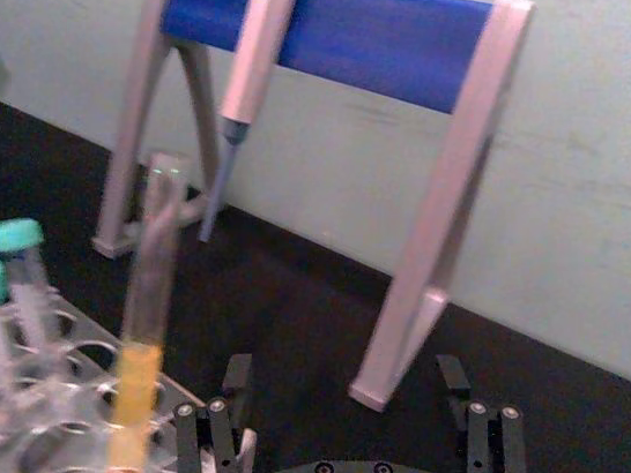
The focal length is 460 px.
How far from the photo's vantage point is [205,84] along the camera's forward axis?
44.8 centimetres

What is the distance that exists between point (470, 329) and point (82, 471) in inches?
13.18

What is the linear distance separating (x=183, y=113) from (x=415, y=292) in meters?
0.403

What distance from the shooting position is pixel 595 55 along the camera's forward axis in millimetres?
333

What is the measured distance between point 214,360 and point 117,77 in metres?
0.444

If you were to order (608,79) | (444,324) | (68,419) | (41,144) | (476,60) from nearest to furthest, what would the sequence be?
(68,419), (476,60), (608,79), (444,324), (41,144)

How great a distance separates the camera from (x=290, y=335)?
0.380 m

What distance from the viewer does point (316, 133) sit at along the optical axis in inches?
18.82

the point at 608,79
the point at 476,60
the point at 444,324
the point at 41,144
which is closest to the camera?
the point at 476,60

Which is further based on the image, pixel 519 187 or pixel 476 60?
pixel 519 187

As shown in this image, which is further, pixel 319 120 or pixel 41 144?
pixel 41 144

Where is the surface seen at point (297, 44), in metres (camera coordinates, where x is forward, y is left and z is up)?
(0.318, 0.013, 0.136)

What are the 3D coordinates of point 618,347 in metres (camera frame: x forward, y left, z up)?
(0.400, -0.270, -0.100)

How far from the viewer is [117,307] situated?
0.374m

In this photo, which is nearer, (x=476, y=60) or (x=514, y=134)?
(x=476, y=60)

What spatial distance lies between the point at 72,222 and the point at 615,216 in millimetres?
510

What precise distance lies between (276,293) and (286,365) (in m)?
0.087

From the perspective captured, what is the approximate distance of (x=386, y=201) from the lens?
1.526 feet

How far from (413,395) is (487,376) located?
0.075 metres

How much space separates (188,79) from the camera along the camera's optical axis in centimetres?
44.3

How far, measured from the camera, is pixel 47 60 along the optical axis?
0.664 metres

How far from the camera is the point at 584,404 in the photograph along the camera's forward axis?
365 mm

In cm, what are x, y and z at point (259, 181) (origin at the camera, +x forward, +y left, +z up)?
(53.7, 6.6, 6.5)
